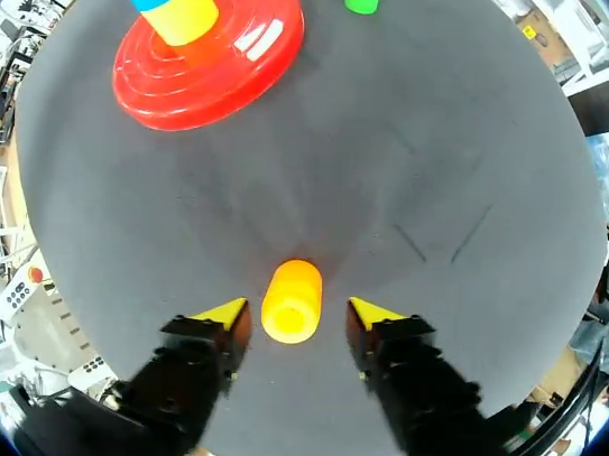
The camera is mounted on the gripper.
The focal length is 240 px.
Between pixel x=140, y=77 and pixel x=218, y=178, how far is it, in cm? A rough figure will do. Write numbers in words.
eleven centimetres
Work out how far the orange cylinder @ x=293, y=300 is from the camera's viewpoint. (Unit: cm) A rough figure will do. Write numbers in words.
ten centimetres
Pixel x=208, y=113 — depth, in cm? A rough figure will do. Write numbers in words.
fourteen centimetres
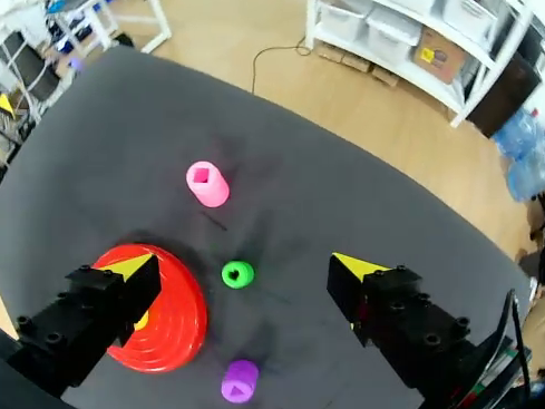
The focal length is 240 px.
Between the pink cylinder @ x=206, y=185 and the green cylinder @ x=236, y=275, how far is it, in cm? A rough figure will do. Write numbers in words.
ten centimetres
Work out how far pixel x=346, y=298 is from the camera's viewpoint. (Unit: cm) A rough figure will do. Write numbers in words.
nine centimetres
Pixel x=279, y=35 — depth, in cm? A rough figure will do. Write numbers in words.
one hundred thirty-six centimetres
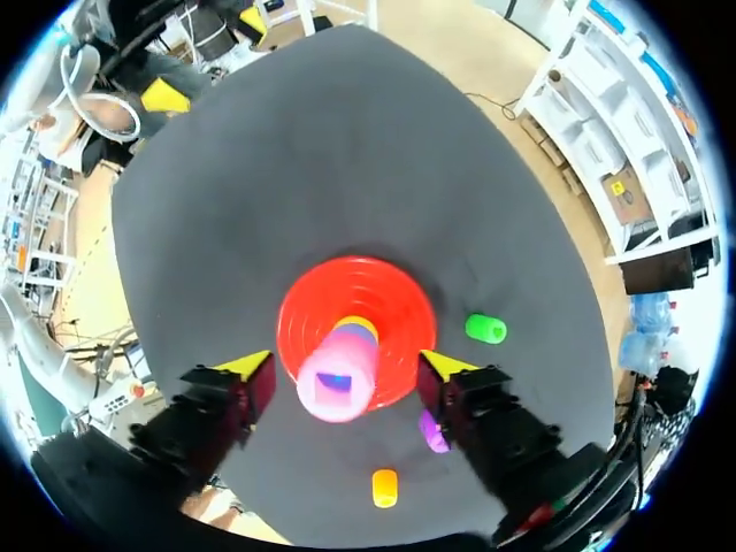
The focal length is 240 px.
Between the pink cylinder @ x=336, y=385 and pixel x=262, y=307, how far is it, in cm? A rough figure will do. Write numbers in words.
twenty centimetres
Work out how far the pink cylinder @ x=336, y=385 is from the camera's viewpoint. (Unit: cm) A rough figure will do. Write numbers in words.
ten centimetres
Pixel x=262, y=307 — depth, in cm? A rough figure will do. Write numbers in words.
twenty-seven centimetres
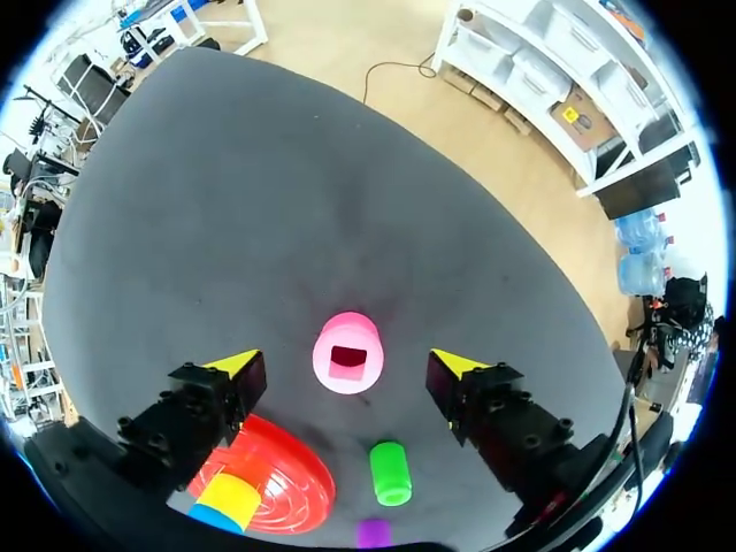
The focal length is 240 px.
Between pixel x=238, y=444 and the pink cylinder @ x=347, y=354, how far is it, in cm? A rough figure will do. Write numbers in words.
twelve centimetres
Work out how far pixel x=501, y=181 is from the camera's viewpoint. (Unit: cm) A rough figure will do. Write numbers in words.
ninety-one centimetres
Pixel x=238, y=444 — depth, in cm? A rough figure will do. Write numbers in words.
thirteen centimetres
